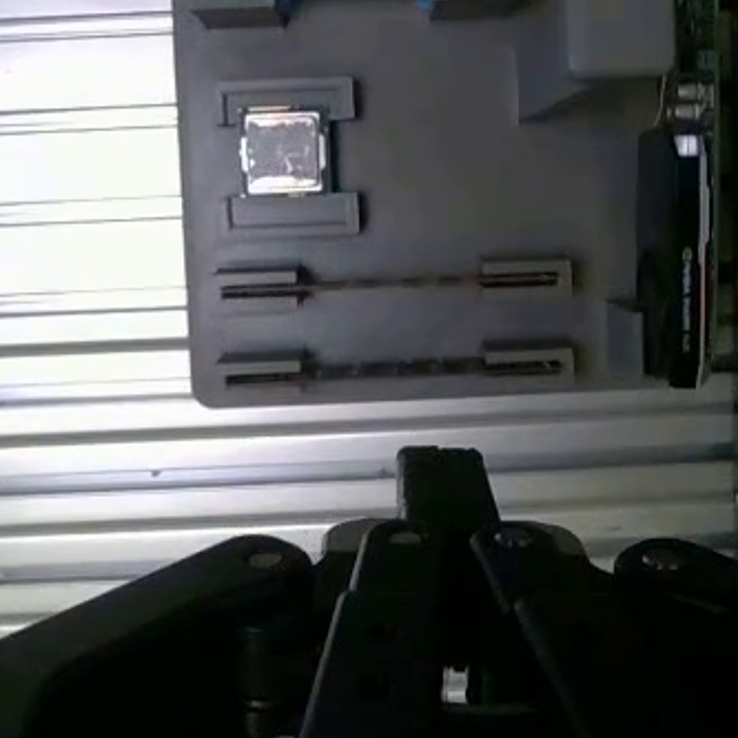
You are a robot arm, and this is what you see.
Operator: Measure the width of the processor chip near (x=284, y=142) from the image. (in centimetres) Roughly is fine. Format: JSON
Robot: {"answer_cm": 3}
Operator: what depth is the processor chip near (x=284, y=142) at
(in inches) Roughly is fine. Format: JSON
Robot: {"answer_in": 14}
